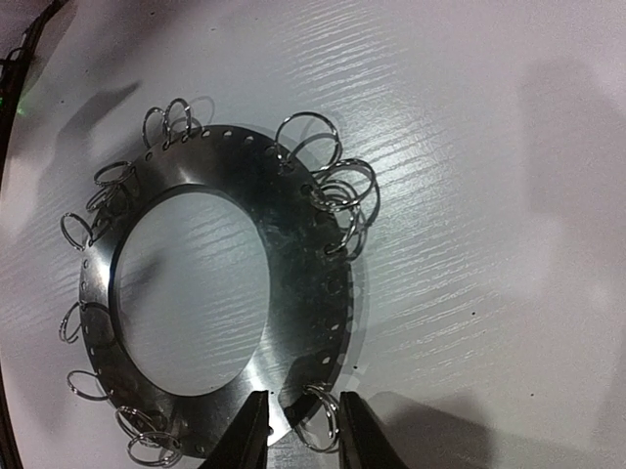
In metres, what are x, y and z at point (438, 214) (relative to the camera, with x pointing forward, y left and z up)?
(0.101, -0.043, 0.007)

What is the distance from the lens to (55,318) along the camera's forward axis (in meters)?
0.150

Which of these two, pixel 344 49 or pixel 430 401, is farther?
pixel 344 49

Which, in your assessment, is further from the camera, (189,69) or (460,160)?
(189,69)

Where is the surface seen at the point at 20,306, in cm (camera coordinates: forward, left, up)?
(16.7, 19.3, -4.8)

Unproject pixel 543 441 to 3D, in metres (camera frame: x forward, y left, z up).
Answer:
(0.074, -0.077, -0.066)

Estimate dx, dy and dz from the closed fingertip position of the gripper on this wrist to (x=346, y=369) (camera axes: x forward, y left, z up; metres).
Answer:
(0.007, -0.013, 0.009)

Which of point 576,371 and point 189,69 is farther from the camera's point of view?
point 189,69

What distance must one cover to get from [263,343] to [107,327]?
83 millimetres

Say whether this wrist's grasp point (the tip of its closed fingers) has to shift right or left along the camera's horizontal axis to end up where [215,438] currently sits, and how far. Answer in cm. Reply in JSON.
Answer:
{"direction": "left", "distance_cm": 3.4}

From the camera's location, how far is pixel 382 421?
9.3 cm

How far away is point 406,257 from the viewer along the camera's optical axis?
0.102 meters

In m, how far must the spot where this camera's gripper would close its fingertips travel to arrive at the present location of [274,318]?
0.031

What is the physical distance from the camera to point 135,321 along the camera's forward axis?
0.130 metres

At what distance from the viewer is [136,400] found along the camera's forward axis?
0.400 ft

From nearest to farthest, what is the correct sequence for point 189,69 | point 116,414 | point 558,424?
1. point 558,424
2. point 116,414
3. point 189,69

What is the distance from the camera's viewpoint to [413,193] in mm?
105

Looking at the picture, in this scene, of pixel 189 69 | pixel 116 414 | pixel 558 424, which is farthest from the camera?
pixel 189 69

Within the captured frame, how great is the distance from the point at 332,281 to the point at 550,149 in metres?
0.090

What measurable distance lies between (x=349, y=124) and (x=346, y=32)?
0.160ft

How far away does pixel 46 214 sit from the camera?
17.1 centimetres

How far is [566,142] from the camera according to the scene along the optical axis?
90mm

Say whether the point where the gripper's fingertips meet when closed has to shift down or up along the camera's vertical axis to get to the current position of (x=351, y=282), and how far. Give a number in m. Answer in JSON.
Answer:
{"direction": "up", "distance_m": 0.037}

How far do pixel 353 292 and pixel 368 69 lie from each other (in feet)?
0.280

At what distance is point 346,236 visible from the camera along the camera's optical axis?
108 mm

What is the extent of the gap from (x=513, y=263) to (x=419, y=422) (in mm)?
58

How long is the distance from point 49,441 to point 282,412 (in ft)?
0.558
